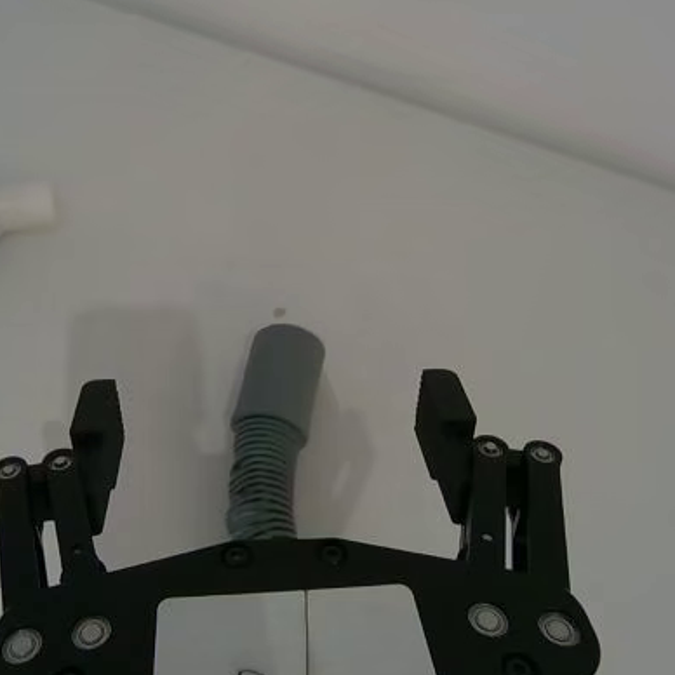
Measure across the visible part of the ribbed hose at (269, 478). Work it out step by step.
Actual size: about 1.8 cm
Endpoints: (232, 475), (293, 481)
Apparent size = sqrt((293 - 232)^2 + (481 - 475)^2) = 61 px
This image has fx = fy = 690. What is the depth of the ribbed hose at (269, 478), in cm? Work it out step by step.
Distance from the camera = focal length * actual size / apparent size = 690 * 1.8 / 61 = 20.4 cm
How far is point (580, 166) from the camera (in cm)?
33.6
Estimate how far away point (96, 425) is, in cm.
15.6
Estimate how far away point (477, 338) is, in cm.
27.4
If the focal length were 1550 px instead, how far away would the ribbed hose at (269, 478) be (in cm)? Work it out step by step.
Distance from the camera = focal length * actual size / apparent size = 1550 * 1.8 / 61 = 45.7 cm
